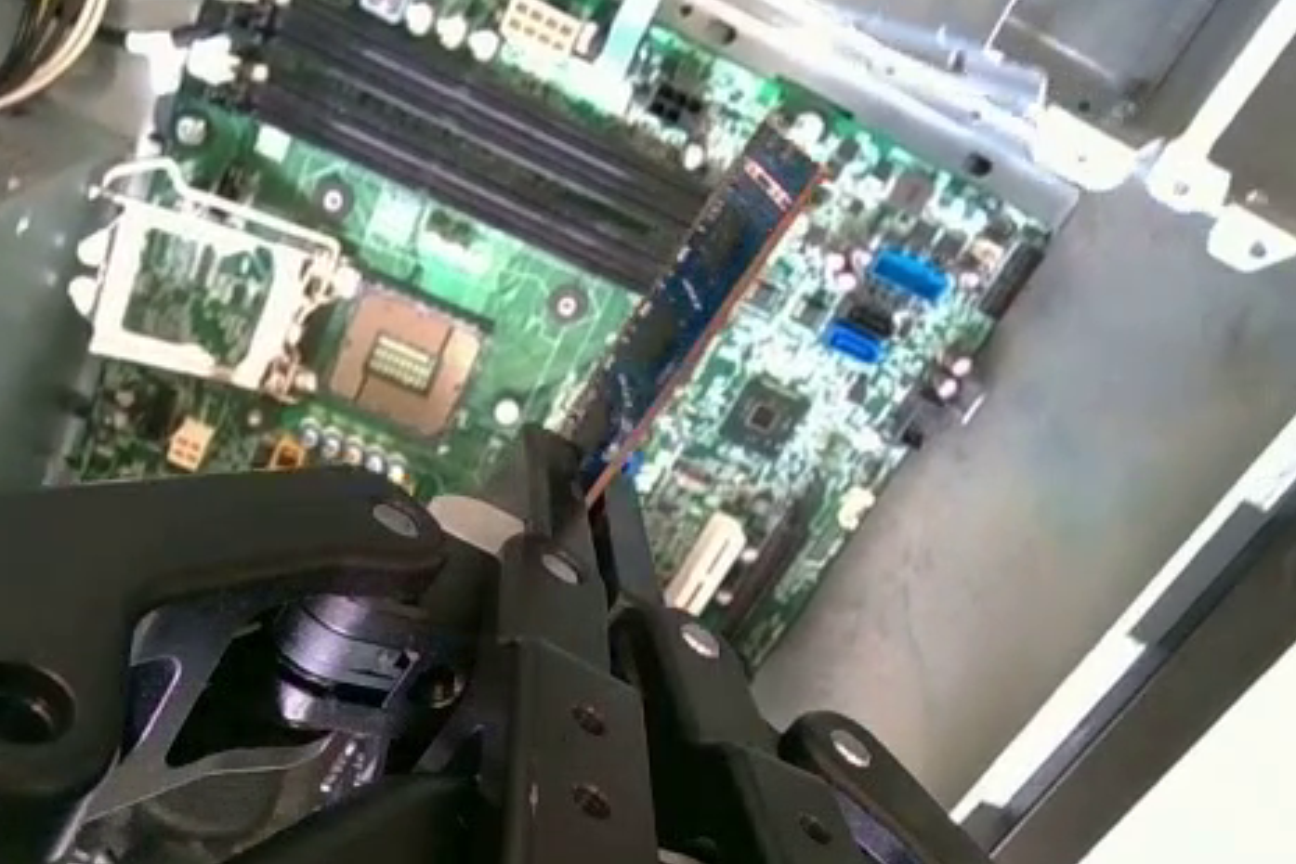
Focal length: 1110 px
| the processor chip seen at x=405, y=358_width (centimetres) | 4.0 |
